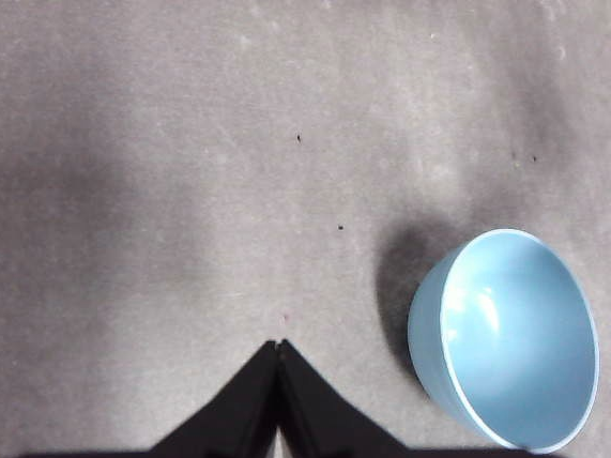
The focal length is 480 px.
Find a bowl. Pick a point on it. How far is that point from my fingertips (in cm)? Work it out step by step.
Where the fingertips would meet: at (280, 374), depth ≈ 12.3 cm
Bowl: at (508, 338), depth ≈ 31.7 cm
Forward = object depth - fingertip depth = 31.7 - 12.3 = 19.4 cm
Right of the fingertips ≈ 15.0 cm
Down from the fingertips ≈ 2.3 cm
Total distance = √(forward² + right² + down²) = √(19.4² + 15.0² + 2.3²) = 24.6 cm
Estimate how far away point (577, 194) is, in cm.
40.3
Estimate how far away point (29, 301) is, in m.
0.215
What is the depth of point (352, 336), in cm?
28.2
